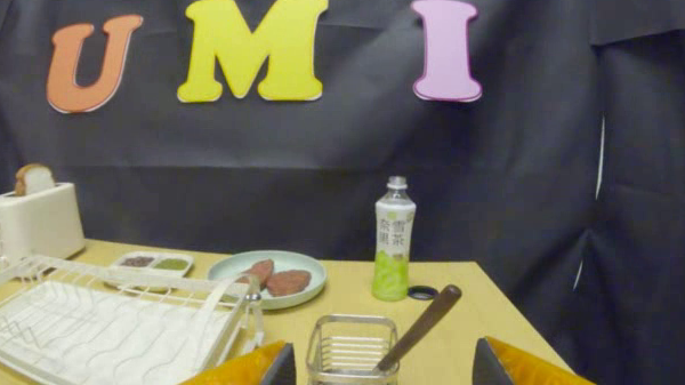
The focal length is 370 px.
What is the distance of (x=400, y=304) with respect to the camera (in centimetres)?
53.5

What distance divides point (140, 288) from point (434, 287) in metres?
0.497

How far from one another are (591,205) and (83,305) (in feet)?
3.703

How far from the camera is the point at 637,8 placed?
55.3 cm

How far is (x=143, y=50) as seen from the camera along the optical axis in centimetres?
75.1

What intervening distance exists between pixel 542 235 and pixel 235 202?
0.772m

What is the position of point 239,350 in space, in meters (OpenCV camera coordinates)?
(-0.126, 0.208, 0.382)

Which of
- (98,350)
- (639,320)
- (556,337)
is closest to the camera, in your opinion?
(98,350)

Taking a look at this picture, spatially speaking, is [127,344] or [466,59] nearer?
[127,344]

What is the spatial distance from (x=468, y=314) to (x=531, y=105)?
2.035ft

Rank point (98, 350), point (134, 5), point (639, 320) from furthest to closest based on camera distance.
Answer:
point (134, 5) > point (639, 320) > point (98, 350)

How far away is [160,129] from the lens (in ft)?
2.601

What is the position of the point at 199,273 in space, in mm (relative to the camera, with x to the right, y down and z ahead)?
(-269, 168, 631)

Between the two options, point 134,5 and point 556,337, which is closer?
point 134,5

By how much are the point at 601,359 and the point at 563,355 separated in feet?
0.563

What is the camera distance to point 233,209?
0.833 m

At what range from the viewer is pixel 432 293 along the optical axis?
573mm

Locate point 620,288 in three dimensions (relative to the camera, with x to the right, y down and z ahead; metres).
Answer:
(0.668, 0.268, 0.676)

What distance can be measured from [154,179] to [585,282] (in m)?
1.157

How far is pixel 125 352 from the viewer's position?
32.9 cm

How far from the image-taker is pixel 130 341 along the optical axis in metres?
0.355

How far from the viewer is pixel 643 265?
0.610m

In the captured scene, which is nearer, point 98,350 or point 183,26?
point 98,350
